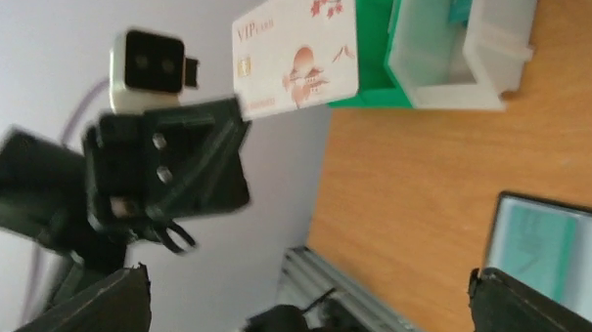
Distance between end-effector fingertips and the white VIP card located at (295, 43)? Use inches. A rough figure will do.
4
